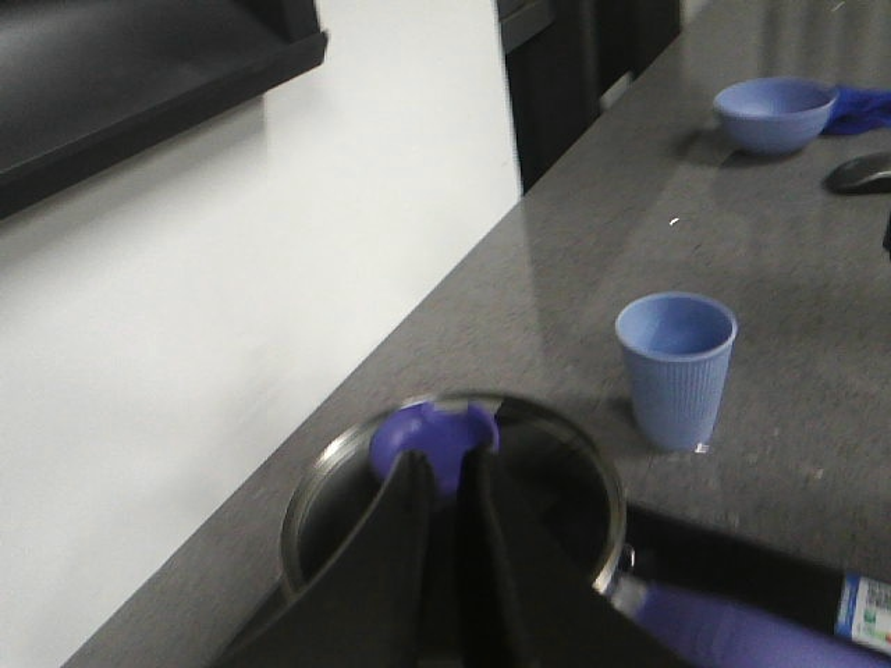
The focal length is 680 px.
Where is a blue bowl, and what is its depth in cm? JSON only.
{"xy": [774, 114], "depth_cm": 94.6}
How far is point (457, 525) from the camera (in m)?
0.097
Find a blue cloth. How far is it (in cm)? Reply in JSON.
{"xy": [861, 110], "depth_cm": 94.1}
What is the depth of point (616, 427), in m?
0.564
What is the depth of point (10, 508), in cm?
42.8
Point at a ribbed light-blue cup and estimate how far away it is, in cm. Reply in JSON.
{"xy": [675, 334], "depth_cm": 53.4}
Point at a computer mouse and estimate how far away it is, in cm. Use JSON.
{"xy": [868, 173], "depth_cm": 78.8}
